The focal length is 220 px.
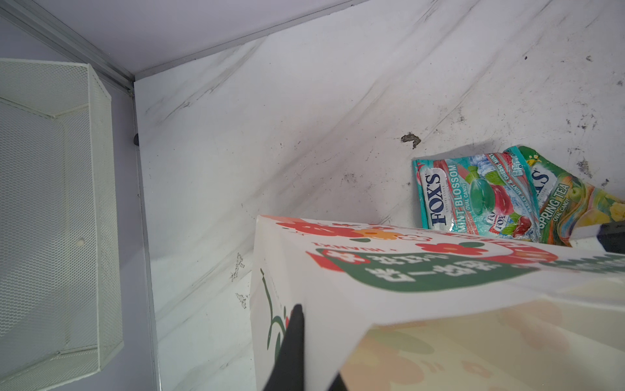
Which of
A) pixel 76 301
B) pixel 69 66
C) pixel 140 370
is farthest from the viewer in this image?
pixel 140 370

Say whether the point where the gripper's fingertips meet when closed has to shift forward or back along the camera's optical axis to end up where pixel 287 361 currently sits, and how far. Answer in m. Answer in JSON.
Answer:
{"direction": "back", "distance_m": 0.029}

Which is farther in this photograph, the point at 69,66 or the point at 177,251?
the point at 177,251

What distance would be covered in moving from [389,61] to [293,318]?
44.9 centimetres

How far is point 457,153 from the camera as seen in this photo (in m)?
0.37

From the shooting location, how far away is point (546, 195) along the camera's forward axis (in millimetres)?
320

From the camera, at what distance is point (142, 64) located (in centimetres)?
49.6

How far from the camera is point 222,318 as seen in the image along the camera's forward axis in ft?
1.29

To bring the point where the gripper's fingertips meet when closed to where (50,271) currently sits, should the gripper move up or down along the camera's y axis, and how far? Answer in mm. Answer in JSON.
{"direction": "down", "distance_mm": 49}

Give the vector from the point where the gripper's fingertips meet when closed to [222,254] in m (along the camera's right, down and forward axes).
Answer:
(-0.154, 0.056, 0.313)

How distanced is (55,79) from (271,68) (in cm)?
31.1

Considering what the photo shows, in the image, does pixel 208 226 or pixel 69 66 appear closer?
pixel 69 66

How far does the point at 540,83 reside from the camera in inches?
14.29

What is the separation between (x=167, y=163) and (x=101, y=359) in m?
0.32

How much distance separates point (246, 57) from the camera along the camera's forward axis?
45.2 cm

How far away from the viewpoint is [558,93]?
357 mm

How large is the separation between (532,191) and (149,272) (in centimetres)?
64.8

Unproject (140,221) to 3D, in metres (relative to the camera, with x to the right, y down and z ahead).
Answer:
(-0.333, 0.053, 0.442)

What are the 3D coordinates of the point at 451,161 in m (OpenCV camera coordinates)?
(0.227, -0.046, 0.345)

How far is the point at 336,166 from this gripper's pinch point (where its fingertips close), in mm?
321

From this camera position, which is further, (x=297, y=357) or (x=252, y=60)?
(x=252, y=60)

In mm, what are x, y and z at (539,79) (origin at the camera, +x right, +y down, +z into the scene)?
(386, -175, 364)

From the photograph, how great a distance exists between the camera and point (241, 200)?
0.41 m

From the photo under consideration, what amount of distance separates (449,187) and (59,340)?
1.898 feet

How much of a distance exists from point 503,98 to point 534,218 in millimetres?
193

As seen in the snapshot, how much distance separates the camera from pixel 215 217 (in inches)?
16.47

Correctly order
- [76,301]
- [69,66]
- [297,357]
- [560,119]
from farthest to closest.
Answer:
[560,119] → [76,301] → [69,66] → [297,357]
